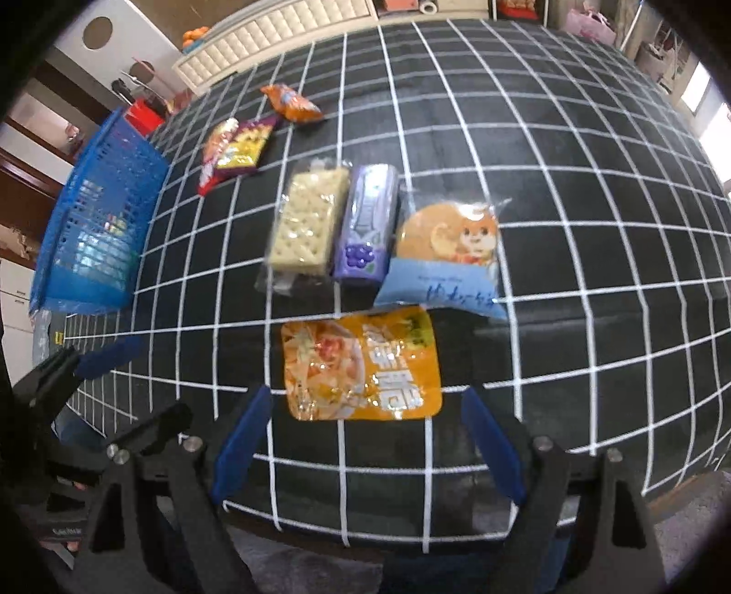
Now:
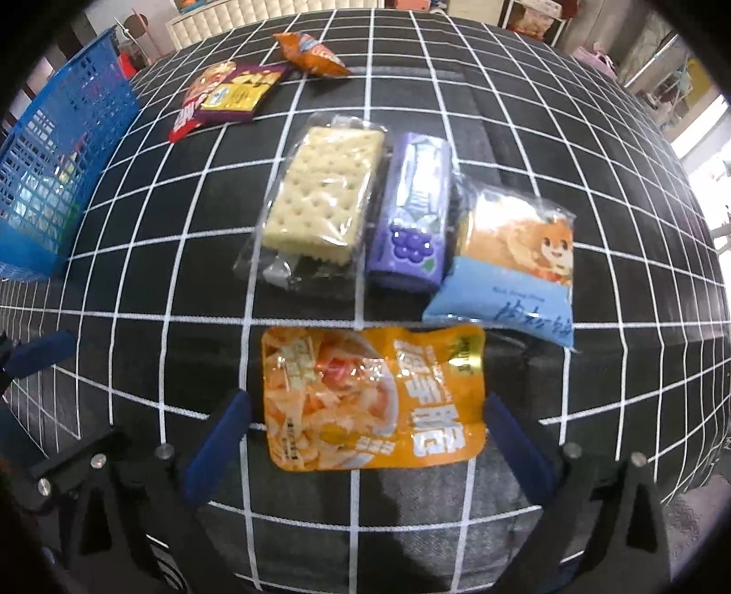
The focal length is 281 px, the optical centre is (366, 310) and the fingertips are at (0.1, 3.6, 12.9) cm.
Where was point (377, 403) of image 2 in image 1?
[351, 368]
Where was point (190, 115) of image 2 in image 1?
[210, 173]
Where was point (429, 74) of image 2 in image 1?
[391, 96]
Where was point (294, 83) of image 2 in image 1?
[284, 132]
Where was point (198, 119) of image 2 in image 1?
[217, 176]
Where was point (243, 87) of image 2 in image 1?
[245, 144]
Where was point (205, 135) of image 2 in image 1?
[225, 187]
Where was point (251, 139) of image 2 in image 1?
[258, 188]
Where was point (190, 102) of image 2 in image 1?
[208, 161]
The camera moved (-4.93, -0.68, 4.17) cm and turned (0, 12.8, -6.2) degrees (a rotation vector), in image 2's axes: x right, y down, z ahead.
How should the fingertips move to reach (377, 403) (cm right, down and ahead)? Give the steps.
In image 1: (351, 368)
Lens distortion: small
Without the rotation = (351, 368) rotated by (0, -12.8, 6.2) degrees = (280, 365)
Parallax in x = 280 − 377 = -97 px
Pixels from centre = 280 − 366 = -86 px
Depth = (focal length × move right − pixels from centre × move ahead) ÷ parallax = (281 × (-4.93) − (-86) × 4.17) ÷ (-97) = (-1385.33 − (-358.62)) ÷ (-97) = -1026.71 ÷ (-97) = 10.6 cm
Right of the camera = (x − centre x) × depth ÷ focal length = (377 − 366) × 10.6 ÷ 281 = 0.4 cm
Down from the camera = (y − centre y) × depth ÷ focal length = (403 − 310) × 10.6 ÷ 281 = 3.5 cm
Offset = (right, down, depth) − fingertips = (0.4, 3.5, 10.6) − (0.1, 3.6, 12.9) = (0.3, -0.1, -2.3) cm
Between the fingers? yes
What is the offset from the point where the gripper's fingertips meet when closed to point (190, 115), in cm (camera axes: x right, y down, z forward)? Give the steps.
In image 1: (210, 173)
Lens distortion: too large to triangulate
Depth ≈ 13.9 cm
Right of the camera ≈ -13.1 cm
Down from the camera ≈ -14.5 cm
Offset = (right, down, depth) − fingertips = (-13.1, -14.5, 13.9) − (0.1, 3.6, 12.9) = (-13.2, -18.1, 1.0) cm
Between the fingers? no
